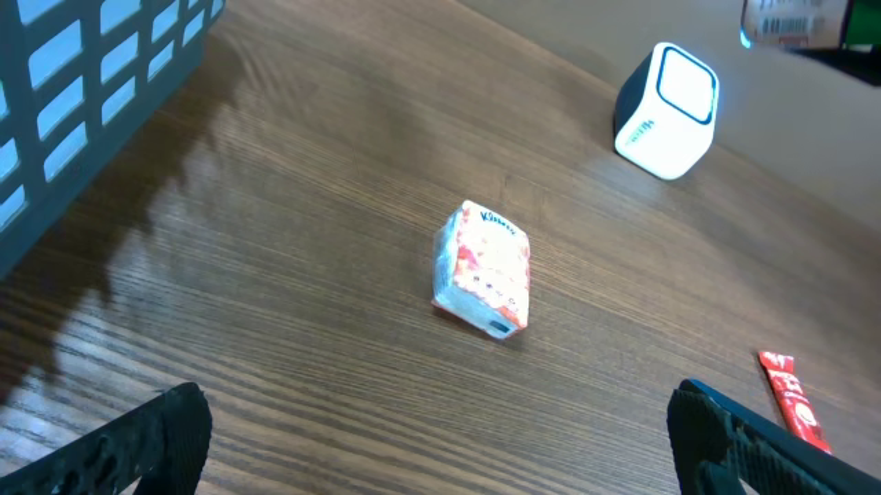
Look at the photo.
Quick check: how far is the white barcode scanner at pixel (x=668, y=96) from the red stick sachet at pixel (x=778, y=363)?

0.269 m

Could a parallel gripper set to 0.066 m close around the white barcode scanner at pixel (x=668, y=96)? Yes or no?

No

